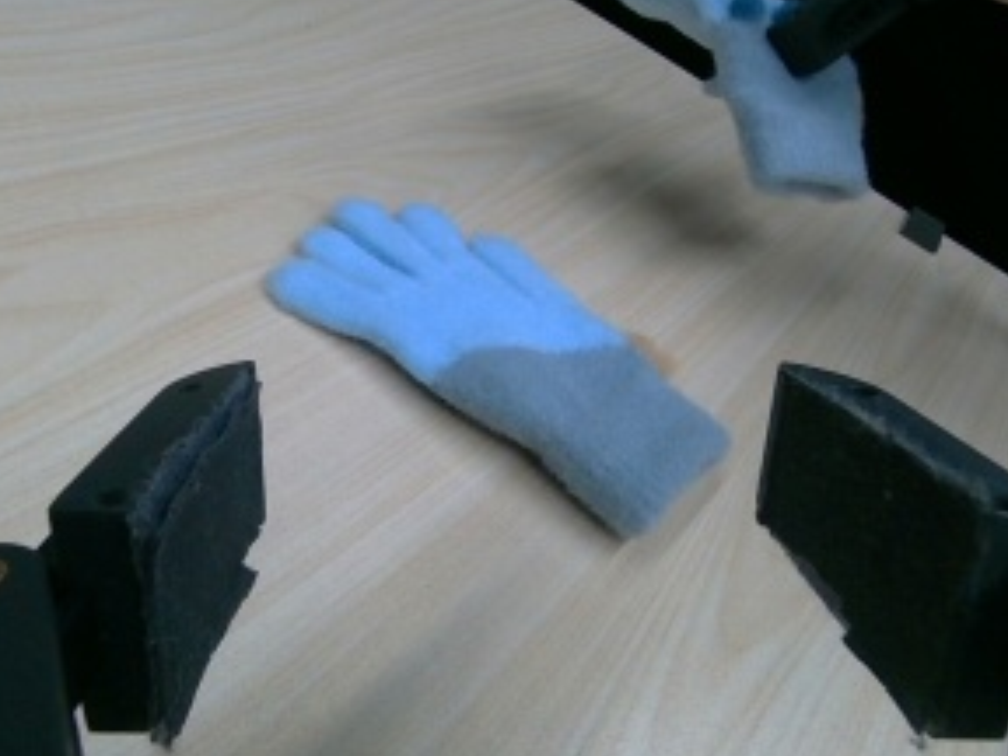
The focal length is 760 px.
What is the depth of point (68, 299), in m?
0.188
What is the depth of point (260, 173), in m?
0.251
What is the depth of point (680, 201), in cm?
34.3
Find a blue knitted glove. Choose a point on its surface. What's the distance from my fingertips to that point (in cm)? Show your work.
Where the fingertips would meet: pixel (517, 407), depth: about 11.2 cm
Blue knitted glove: pixel (449, 302), depth: about 21.9 cm
Forward = object depth - fingertip depth = 21.9 - 11.2 = 10.7 cm
Right of the fingertips: about -0.9 cm
Down from the fingertips: about -2.4 cm
Total distance = sqrt(forward^2 + right^2 + down^2) = sqrt(10.7^2 + (-0.9)^2 + (-2.4)^2) = 11.0 cm
